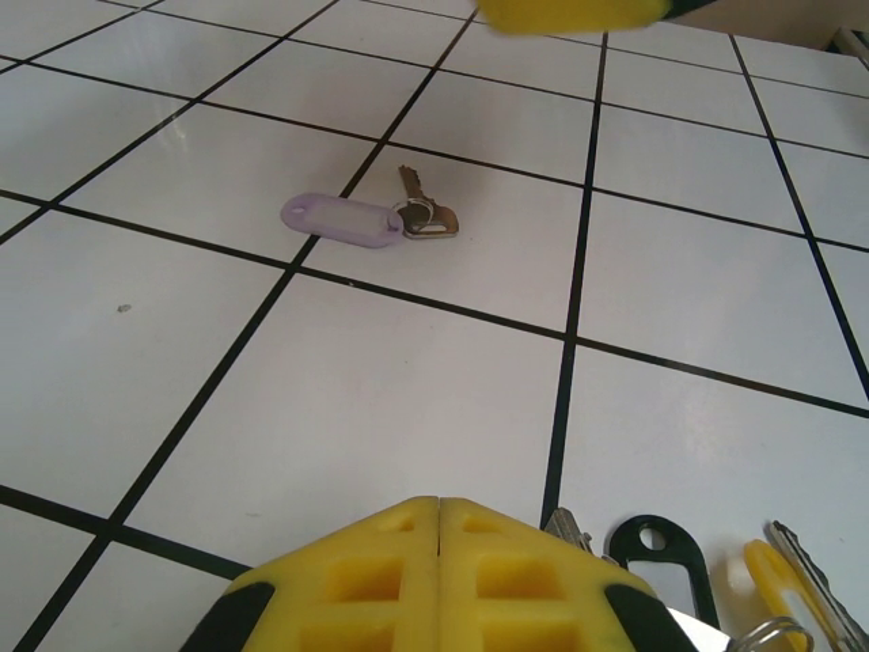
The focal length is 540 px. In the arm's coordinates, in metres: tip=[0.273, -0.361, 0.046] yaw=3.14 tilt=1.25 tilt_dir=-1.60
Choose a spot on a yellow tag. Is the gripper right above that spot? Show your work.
Yellow tag: pixel (763, 588)
Spot straight below the gripper: (423, 600)
Gap right in the image ≈ 0.079 m
Gap up in the image ≈ 0.003 m
Image right, in the arm's axes = (cos(yaw), sin(yaw)) = (cos(3.14), sin(3.14)) = (-1.000, 0.002)
Image up, in the arm's axes = (-sin(yaw), cos(yaw)) = (-0.002, -1.000)
Move = gap right × image right + gap up × image up = 0.079 × (-1.000, 0.002) + 0.003 × (-0.002, -1.000) = (-0.079, -0.003) m
New position = tip + move = (0.273, -0.361) + (-0.079, -0.003) = (0.194, -0.364) m
Length of the move = √((-0.079)² + (-0.003)²) = 0.079 m
Lined up (within 0.02 m)? 0.079 ≥ 0.02, so no
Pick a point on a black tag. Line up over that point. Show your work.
Black tag: pixel (653, 546)
Spot straight below the gripper: (423, 600)
Gap right in the image ≈ 0.058 m
Gap up in the image ≈ 0.015 m
Image right, in the arm's axes = (cos(yaw), sin(yaw)) = (cos(3.14), sin(3.14)) = (-1.000, 0.002)
Image up, in the arm's axes = (-sin(yaw), cos(yaw)) = (-0.002, -1.000)
Move = gap right × image right + gap up × image up = 0.058 × (-1.000, 0.002) + 0.015 × (-0.002, -1.000) = (-0.058, -0.015) m
New position = tip + move = (0.273, -0.361) + (-0.058, -0.015) = (0.215, -0.376) m
Length of the move = √((-0.058)² + (-0.015)²) = 0.060 m
Already lined up (within 0.02 m)? 0.060 ≥ 0.02, so no
